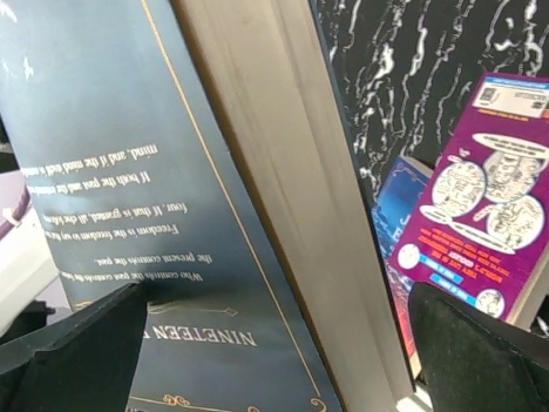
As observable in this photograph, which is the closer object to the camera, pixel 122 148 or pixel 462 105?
pixel 122 148

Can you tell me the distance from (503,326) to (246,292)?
0.065 meters

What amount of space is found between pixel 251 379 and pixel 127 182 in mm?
72

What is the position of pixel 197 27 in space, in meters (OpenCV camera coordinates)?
(-0.016, -0.038, 0.100)

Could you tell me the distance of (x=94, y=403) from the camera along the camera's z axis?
4.14 inches

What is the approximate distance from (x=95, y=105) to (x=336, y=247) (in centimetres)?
7.4

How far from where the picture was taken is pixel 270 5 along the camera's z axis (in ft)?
0.335

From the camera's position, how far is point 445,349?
0.116 meters

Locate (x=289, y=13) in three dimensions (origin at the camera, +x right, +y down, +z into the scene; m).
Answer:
(0.003, -0.043, 0.104)

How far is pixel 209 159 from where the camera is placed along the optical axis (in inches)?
4.42

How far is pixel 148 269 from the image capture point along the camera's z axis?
0.460ft

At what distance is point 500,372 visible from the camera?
86 mm

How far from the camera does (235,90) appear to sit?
10.4 cm

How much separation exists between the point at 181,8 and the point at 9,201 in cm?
72.0

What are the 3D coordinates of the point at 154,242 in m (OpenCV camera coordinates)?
(-0.035, 0.011, 0.134)

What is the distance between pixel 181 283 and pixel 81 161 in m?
0.046

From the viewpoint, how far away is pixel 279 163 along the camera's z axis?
11.1cm

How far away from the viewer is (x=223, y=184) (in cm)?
11.3

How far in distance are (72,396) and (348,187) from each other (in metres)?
0.081

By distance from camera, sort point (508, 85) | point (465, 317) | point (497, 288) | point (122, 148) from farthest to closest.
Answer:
1. point (508, 85)
2. point (497, 288)
3. point (122, 148)
4. point (465, 317)

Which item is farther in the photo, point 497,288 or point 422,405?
point 422,405

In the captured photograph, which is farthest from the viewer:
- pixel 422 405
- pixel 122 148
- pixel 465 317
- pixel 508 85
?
pixel 422 405

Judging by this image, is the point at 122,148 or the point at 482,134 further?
the point at 482,134
